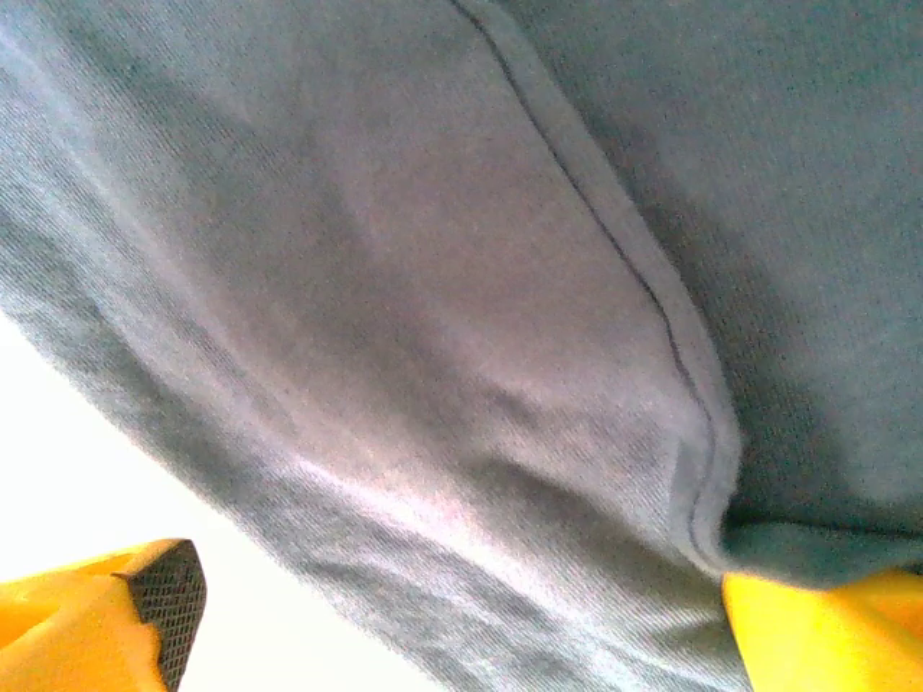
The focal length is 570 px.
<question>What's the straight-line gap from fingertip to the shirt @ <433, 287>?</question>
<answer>Roughly 46 millimetres.</answer>
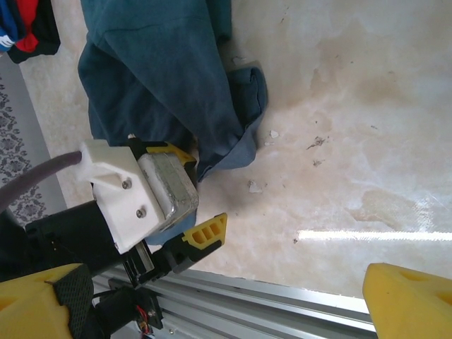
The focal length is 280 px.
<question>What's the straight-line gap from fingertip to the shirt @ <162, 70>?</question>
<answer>Roughly 197 millimetres.</answer>
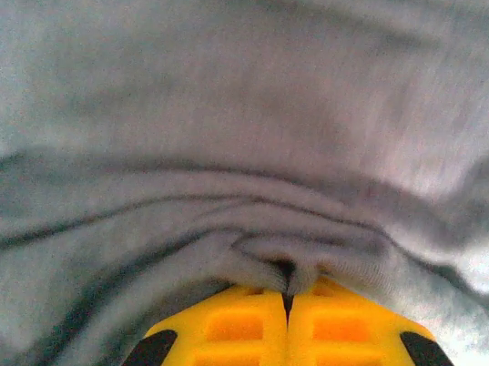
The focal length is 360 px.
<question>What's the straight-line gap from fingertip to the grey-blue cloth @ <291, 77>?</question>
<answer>Roughly 56 millimetres.</answer>
